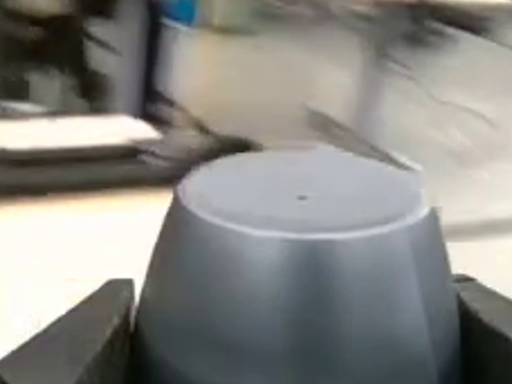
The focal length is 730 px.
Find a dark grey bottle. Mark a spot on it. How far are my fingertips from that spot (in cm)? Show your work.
Where the fingertips would meet: at (283, 307), depth ~ 10.9 cm
Dark grey bottle: at (293, 326), depth ~ 7.9 cm
Ahead = object depth - fingertip depth = 7.9 - 10.9 = -3.0 cm
Right of the fingertips ~ -0.2 cm
Down from the fingertips ~ -0.3 cm
Distance = sqrt(ahead**2 + right**2 + down**2) = sqrt((-3.0)**2 + (-0.2)**2 + (-0.3)**2) = 3.0 cm
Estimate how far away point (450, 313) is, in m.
0.088
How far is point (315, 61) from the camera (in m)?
4.432
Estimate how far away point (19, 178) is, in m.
0.641
